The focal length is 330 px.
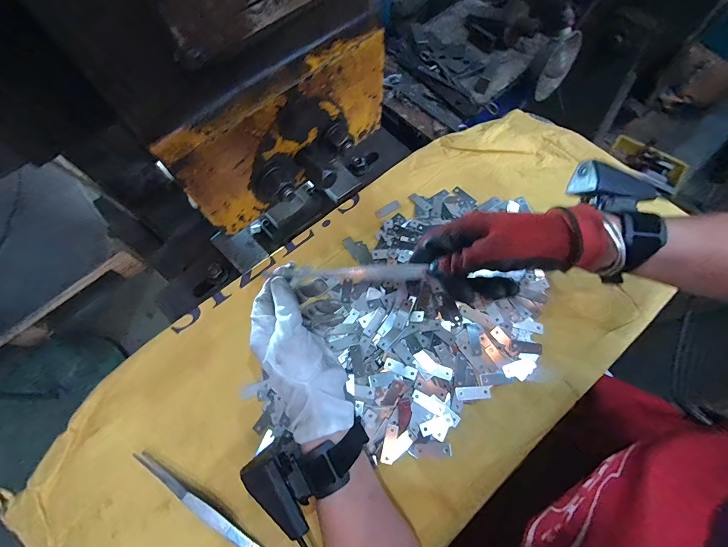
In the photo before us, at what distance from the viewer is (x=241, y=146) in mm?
209

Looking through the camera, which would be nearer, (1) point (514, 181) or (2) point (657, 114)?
(1) point (514, 181)

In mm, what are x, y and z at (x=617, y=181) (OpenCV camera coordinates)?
(224, -81, 294)

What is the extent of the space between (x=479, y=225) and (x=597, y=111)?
116.9 centimetres

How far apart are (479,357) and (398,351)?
0.288 feet

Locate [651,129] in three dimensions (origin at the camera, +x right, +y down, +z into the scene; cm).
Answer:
(112.3, -55.9, 130.0)

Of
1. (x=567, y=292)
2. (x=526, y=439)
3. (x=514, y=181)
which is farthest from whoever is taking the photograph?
(x=514, y=181)

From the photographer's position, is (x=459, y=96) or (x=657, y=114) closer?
(x=459, y=96)

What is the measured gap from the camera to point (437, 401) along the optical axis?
1.129ft

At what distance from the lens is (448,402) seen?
344mm

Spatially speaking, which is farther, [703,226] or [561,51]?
[561,51]

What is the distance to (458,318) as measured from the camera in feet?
1.213

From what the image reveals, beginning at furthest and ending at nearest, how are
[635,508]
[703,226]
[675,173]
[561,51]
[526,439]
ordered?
1. [675,173]
2. [561,51]
3. [526,439]
4. [703,226]
5. [635,508]

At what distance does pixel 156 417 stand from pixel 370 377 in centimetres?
22.4

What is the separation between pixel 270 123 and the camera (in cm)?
21.2

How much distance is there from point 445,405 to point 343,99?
0.976ft

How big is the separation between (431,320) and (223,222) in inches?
9.26

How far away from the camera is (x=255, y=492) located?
27.1 centimetres

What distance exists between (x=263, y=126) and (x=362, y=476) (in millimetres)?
287

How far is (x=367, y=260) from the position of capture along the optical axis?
407 millimetres

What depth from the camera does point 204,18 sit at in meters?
0.153

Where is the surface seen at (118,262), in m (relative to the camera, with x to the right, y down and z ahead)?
(-0.788, -0.034, 1.065)

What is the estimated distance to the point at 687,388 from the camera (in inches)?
17.97
